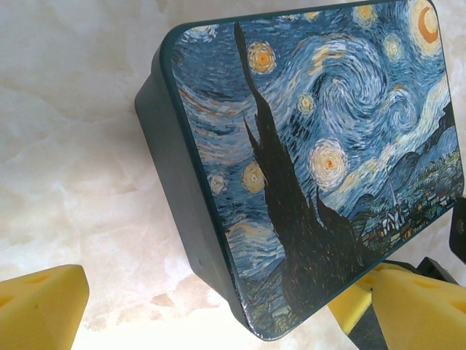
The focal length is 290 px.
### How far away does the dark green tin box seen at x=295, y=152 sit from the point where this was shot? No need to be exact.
121 mm

